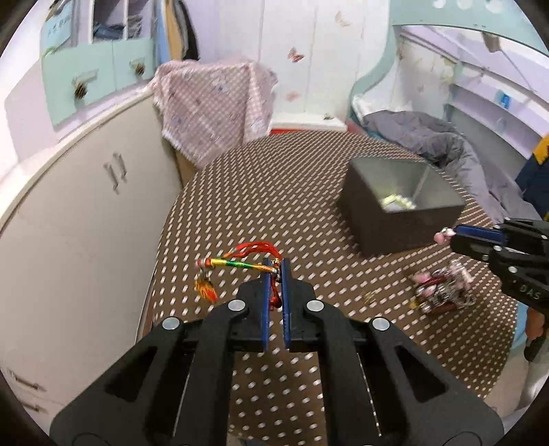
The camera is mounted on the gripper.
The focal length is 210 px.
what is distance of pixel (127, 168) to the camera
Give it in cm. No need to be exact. 64 cm
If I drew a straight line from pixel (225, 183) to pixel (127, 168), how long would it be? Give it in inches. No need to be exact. 24 in
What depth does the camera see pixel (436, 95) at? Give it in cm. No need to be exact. 139 cm
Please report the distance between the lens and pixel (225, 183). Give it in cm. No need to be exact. 29 cm
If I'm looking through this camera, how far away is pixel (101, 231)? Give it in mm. 493 mm
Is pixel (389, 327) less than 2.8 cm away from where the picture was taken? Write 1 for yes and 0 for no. 0
